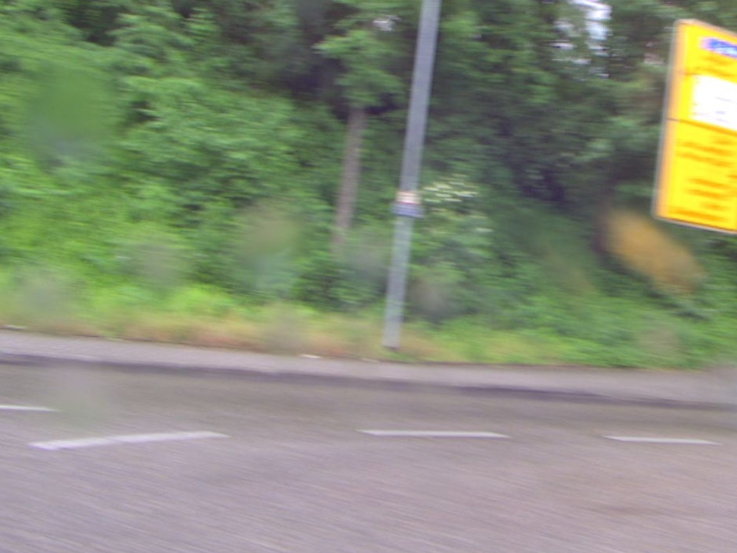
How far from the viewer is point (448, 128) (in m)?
19.2

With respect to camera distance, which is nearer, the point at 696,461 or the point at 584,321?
the point at 696,461

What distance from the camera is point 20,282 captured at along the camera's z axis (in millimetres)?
14380

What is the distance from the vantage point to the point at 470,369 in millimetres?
13447

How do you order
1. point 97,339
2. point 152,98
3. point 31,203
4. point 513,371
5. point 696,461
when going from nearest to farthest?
1. point 696,461
2. point 97,339
3. point 513,371
4. point 31,203
5. point 152,98

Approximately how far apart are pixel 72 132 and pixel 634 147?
1248 centimetres

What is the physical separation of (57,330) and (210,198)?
5.92 m

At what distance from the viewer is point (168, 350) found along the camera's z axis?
11.8 meters

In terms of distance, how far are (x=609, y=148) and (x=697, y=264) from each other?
288 inches

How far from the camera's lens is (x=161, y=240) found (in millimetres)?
16022

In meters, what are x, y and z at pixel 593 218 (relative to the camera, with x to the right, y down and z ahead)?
(6.81, -1.67, 22.96)

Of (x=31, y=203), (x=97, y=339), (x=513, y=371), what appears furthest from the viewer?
(x=31, y=203)

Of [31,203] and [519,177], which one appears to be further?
[519,177]

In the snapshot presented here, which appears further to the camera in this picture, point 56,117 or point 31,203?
point 56,117

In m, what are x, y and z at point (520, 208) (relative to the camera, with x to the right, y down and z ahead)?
(3.92, -1.67, 19.60)

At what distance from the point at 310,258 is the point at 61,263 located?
4.73 metres

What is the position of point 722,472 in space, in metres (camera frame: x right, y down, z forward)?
(3.42, 1.83, 7.14)

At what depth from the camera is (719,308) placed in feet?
67.7

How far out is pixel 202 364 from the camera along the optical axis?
10.9 metres

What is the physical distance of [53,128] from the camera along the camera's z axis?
59.4ft

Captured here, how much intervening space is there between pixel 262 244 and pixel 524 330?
18.7 feet

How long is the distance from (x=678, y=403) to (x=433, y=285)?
510 cm

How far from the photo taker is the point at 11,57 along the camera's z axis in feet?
55.6
